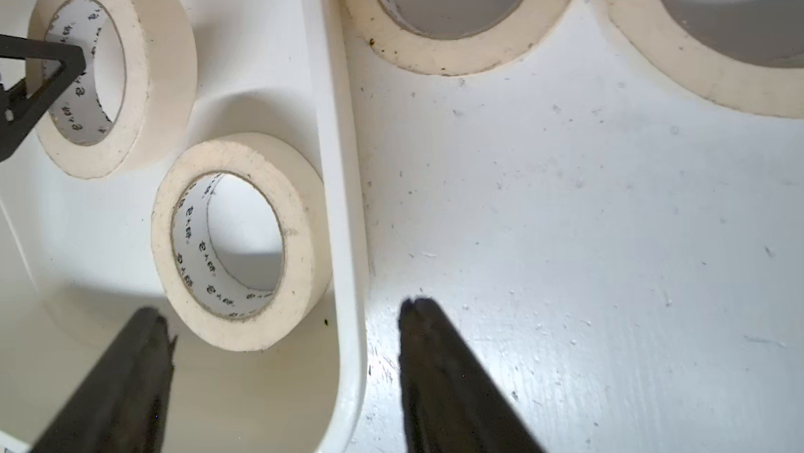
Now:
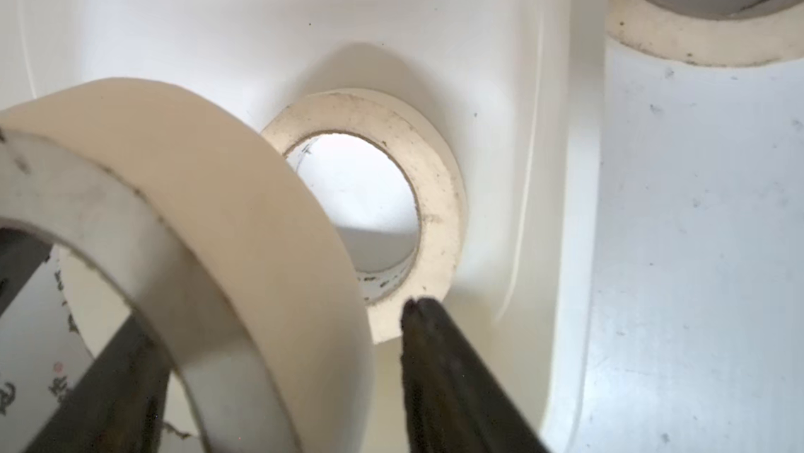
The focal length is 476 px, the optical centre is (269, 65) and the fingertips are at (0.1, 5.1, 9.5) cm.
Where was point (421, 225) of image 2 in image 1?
[284, 239]
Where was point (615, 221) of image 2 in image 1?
[445, 211]
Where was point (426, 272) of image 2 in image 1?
[292, 278]
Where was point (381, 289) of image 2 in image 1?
[261, 302]
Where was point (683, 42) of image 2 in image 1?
[438, 59]
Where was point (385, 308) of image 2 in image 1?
[265, 319]
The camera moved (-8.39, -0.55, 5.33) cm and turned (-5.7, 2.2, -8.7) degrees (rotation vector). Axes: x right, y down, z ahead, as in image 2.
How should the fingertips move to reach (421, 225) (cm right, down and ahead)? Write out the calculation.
Match in image 1: (284, 239)
Lens distortion: small
With the camera's turn undone = (284, 239) rotated by (5.7, -2.2, 8.7) degrees = (243, 186)
Disparity in x = 243 - 421 = -178 px
Pixels from centre = 243 - 269 = -26 px
Depth = (focal length * move right - pixels from centre * move ahead) / disparity = (476 * (-8.39) - (-26) * 5.33) / (-178) = (-3993.64 - (-138.58)) / (-178) = -3855.06 / (-178) = 21.7 cm
Right of the camera ~ 6.9 cm
Down from the camera ~ 6.8 cm
Offset = (right, down, depth) - fingertips = (6.9, 6.8, 21.7) - (0.1, 5.1, 9.5) = (6.8, 1.7, 12.2) cm
Between the fingers? no
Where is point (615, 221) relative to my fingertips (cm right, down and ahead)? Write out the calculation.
Match in image 1: (445, 211)
Lens distortion: small
With the camera's turn undone = (445, 211) rotated by (5.7, -2.2, 8.7) degrees = (401, 182)
Disparity in x = 401 - 615 = -214 px
Pixels from centre = 401 - 269 = 132 px
Depth = (focal length * move right - pixels from centre * move ahead) / disparity = (476 * (-8.39) - 132 * 5.33) / (-214) = (-3993.64 - 703.56) / (-214) = -4697.2 / (-214) = 21.9 cm
Right of the camera ~ 15.9 cm
Down from the camera ~ 6.7 cm
Offset = (right, down, depth) - fingertips = (15.9, 6.7, 21.9) - (0.1, 5.1, 9.5) = (15.8, 1.6, 12.4) cm
Between the fingers? no
